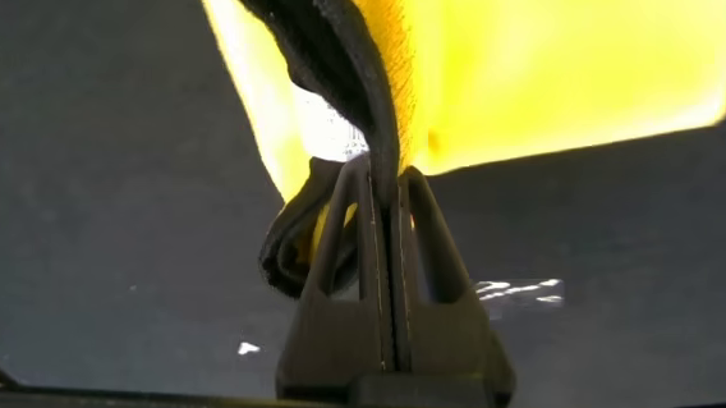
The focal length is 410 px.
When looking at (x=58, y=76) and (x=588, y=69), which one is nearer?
(x=588, y=69)

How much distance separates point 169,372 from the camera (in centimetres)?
33.1

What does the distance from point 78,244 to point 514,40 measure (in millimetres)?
282

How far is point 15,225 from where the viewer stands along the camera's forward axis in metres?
0.255

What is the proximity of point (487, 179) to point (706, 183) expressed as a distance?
0.106 meters

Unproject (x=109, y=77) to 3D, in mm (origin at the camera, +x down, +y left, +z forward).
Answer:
(-64, 127, 200)

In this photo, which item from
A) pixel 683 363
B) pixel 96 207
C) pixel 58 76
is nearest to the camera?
pixel 58 76

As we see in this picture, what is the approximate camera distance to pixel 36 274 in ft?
0.908

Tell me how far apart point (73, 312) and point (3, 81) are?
0.176 meters

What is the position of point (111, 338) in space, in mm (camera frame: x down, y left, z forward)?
(105, 197, 309)

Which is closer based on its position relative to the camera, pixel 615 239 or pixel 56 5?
pixel 56 5

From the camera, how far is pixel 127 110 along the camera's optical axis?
20.9 centimetres

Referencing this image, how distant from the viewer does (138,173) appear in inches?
9.00

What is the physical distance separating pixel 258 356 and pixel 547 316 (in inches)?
8.22

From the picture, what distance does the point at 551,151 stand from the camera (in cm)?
21.0

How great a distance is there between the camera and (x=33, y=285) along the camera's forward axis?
0.283 metres

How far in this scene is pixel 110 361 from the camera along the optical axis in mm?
326

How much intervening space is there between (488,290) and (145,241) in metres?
0.220

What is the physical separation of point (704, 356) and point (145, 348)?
1.310ft

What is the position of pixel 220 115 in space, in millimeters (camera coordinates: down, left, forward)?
(-45, 73, 208)

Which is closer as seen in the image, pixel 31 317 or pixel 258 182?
pixel 258 182

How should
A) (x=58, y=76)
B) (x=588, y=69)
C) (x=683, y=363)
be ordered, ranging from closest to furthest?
1. (x=588, y=69)
2. (x=58, y=76)
3. (x=683, y=363)

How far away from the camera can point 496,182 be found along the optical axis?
0.221m
